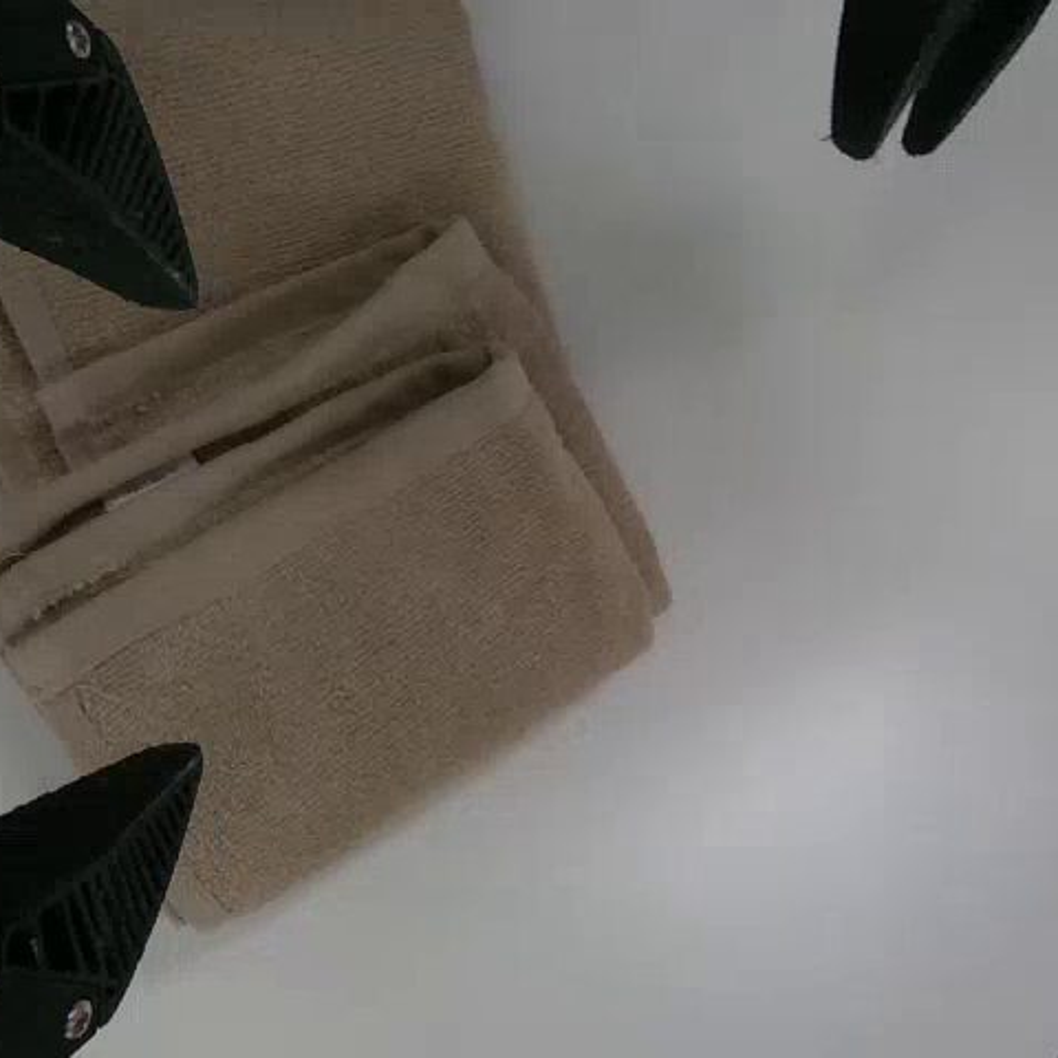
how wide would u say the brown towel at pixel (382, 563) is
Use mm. 181 millimeters
